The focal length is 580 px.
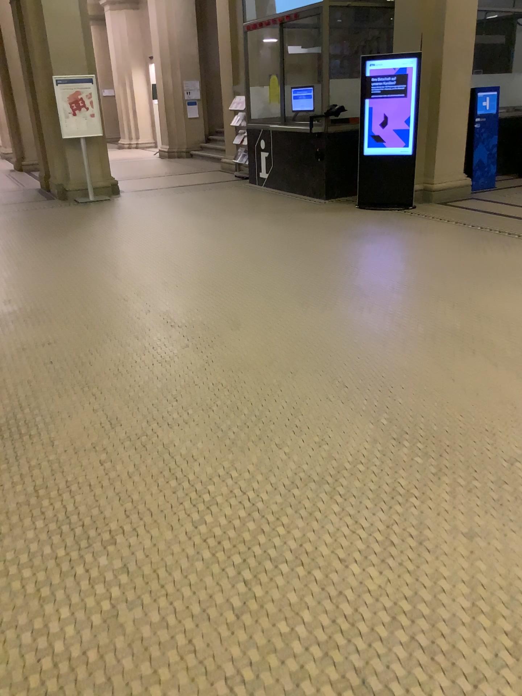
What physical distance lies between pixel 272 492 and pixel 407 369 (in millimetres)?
1275

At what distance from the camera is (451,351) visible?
339 cm

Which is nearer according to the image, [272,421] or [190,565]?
[190,565]

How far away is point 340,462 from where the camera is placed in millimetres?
2418

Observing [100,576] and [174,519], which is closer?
[100,576]

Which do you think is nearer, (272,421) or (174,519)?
(174,519)

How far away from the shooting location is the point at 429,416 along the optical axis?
273 cm

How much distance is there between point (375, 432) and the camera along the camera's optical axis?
262 centimetres

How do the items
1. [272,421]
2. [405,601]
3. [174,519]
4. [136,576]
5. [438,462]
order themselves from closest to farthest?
[405,601] → [136,576] → [174,519] → [438,462] → [272,421]

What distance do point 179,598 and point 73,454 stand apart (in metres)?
1.01

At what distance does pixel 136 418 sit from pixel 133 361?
682 millimetres

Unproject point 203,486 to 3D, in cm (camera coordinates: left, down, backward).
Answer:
(22, 59, -232)

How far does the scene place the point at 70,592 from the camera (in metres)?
1.84

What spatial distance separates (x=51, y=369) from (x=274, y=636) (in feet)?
7.43

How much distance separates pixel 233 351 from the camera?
3525 mm

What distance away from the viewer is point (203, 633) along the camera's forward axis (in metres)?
1.67

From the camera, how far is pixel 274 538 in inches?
79.6

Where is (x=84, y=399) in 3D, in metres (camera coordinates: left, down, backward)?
(0.93, 0.31, -3.05)

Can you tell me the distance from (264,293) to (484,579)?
2.97m

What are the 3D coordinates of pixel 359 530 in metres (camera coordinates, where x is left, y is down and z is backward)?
(-0.35, 0.67, -2.04)

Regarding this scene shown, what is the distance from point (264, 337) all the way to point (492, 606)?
224 centimetres

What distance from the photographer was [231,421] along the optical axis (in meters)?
2.78

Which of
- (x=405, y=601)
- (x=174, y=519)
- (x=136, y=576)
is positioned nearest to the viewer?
(x=405, y=601)
